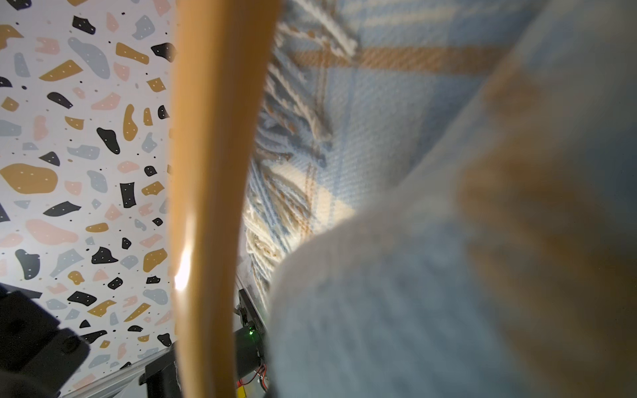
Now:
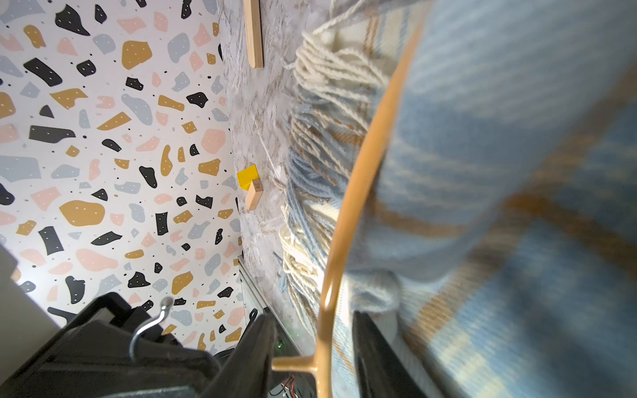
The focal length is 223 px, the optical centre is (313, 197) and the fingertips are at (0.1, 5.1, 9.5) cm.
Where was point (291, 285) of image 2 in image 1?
[255, 268]
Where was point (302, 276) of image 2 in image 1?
[264, 258]
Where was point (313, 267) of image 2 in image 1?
[276, 248]
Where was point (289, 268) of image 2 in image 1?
[251, 248]
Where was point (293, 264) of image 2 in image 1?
[256, 244]
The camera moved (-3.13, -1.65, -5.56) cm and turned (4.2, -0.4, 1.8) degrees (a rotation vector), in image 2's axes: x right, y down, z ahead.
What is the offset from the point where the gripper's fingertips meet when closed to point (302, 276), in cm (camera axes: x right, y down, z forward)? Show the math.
Same point in image 1: (264, 258)
Lens distortion: small
Corrected for the turn = (264, 258) rotated by (-4.2, 0.4, -1.8) degrees = (267, 277)
Shift in x = 267 - 302 = -35 px
Pixels from centre = 267 - 313 = -46 px
Depth = (focal length * move right - pixels from centre * move ahead) / shift = (223 * (-3.13) - (-46) * (-5.56)) / (-35) = (-697.99 - 255.76) / (-35) = -953.75 / (-35) = 27.2 cm
Right of the camera ≈ -1.4 cm
Down from the camera ≈ 9.0 cm
From the fingertips = (right, down, depth) - fingertips = (-1.4, 9.0, 27.2) - (0.1, 5.1, 9.5) = (-1.5, 3.9, 17.7) cm
Would closing now pinch that exact spot? no
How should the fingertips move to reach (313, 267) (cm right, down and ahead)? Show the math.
Same point in image 1: (276, 248)
Lens distortion: small
Corrected for the turn = (276, 248) rotated by (-4.2, 0.4, -1.8) degrees = (279, 267)
Shift in x = 279 - 313 = -34 px
Pixels from centre = 279 - 313 = -34 px
Depth = (focal length * move right - pixels from centre * move ahead) / shift = (223 * (-3.13) - (-34) * (-5.56)) / (-34) = (-697.99 - 189.04) / (-34) = -887.03 / (-34) = 26.1 cm
Right of the camera ≈ 0.0 cm
Down from the camera ≈ 7.7 cm
From the fingertips = (right, down, depth) - fingertips = (0.0, 7.7, 26.1) - (0.1, 5.1, 9.5) = (-0.1, 2.6, 16.6) cm
Would closing now pinch that exact spot? no
